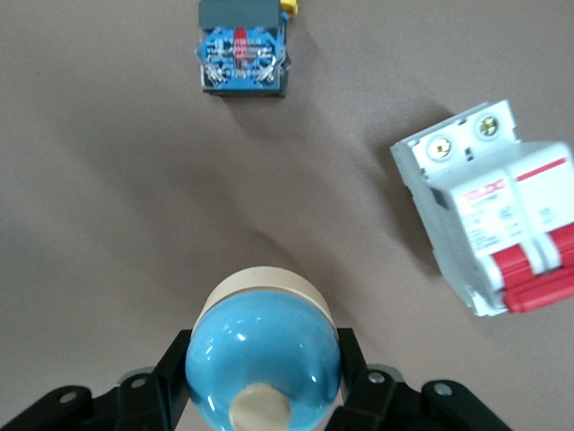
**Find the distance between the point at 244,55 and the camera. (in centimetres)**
13.8 cm

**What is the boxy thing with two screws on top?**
A circuit breaker

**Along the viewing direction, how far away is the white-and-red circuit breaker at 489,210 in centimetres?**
10.6 cm

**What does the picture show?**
A gripper's black fingers are around a shiny blue and cream rounded object, with a white-and-red circuit breaker and a small blue-and-grey part lying on a plain surface.

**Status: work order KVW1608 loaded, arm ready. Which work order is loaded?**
KVW1608

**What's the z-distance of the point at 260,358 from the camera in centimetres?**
11.5 cm

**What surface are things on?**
A plain greyish-brown surface

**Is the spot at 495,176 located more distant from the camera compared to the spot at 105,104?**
No

